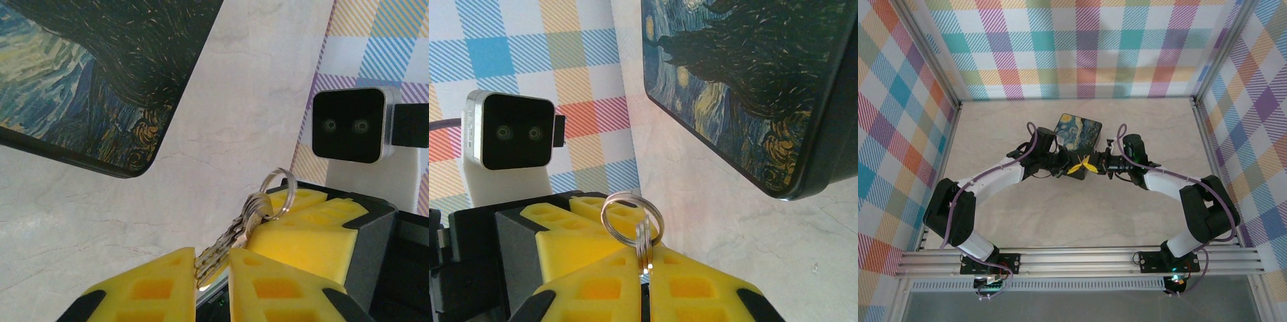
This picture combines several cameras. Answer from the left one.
Question: Along the viewing direction, how far away is point (237, 281)? No need to be exact.
Answer: It's about 7 centimeters away.

Question: What's the spatial distance between the key seen at (224, 245) and point (86, 206)? No need to be exact.
Answer: Around 16 centimeters, point to point.

Question: Depth reading at the key seen at (224, 245)? No need to be exact.
Answer: Maybe 9 centimeters.

Question: Which lies at the greater depth: point (86, 206) or point (348, 107)?
Answer: Point (86, 206) is the more distant one.

